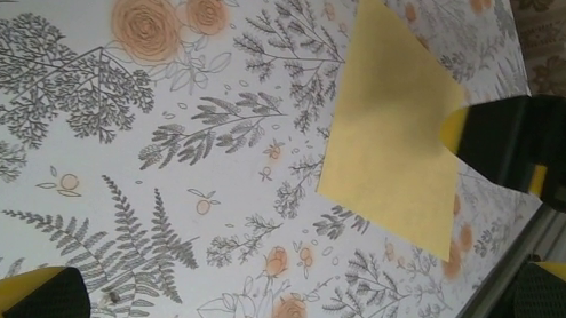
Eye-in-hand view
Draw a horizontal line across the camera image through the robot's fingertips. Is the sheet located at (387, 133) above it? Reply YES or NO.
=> YES.
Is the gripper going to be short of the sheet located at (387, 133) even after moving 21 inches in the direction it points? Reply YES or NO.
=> NO.
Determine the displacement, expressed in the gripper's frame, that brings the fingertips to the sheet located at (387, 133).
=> Right 3.1 inches, then down 4.2 inches, then forward 10.9 inches.
